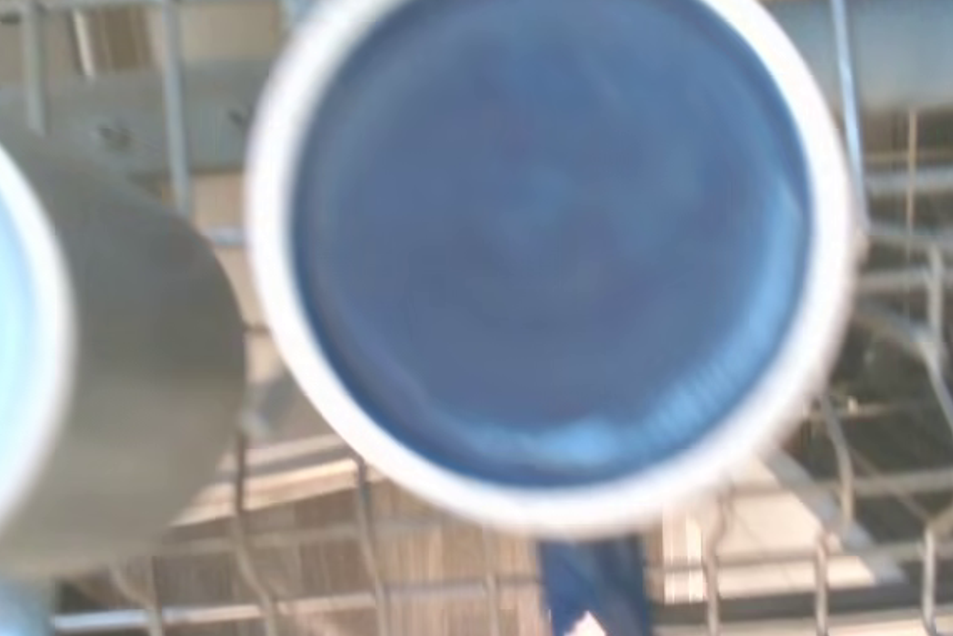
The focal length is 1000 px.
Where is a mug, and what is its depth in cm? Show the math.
Pixel: (554, 244)
Edge pixels: (364, 454), (806, 70)
Span in the image = √((806 - 364)² + (454 - 70)²) = 586 px
Actual span ≈ 8.0 cm
Depth = focal length × actual span / span in the image = 1000 × 8.0 / 586 = 13.7 cm
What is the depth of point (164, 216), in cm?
20.1
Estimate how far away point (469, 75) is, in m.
0.146
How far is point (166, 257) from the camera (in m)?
0.187
